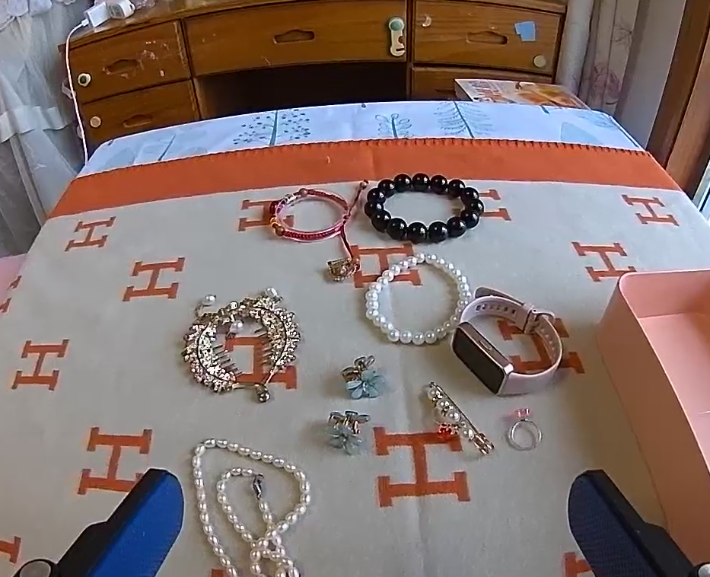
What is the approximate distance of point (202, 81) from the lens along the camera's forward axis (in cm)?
101.8

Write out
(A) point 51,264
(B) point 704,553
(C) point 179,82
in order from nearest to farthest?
(B) point 704,553, (A) point 51,264, (C) point 179,82

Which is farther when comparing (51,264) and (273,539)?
(51,264)

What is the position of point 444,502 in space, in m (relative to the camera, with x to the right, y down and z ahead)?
(0.044, 0.105, 0.211)

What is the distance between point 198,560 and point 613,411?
24.5cm

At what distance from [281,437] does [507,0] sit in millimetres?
994

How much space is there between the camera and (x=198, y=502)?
0.707ft

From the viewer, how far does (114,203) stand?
42.2 centimetres

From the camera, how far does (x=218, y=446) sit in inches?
9.41

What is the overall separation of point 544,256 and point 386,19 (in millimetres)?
796

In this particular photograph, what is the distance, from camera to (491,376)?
251mm

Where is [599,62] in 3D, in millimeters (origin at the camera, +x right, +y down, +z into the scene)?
(546, -535, 878)

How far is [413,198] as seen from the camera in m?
0.389

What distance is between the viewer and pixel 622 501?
0.083 meters

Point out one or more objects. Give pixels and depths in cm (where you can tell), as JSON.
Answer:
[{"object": "black bead bracelet", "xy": [424, 208]}, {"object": "red cord bracelet", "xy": [307, 214]}, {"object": "ring", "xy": [524, 432]}, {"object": "brooch", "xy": [454, 417], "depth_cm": 24.0}, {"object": "gold hair comb", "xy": [238, 344], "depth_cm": 29.0}, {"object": "pearl necklace", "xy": [253, 524]}]

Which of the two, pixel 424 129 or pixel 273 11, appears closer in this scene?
pixel 424 129

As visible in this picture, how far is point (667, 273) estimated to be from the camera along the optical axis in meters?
0.254

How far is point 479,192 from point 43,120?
46.35 inches
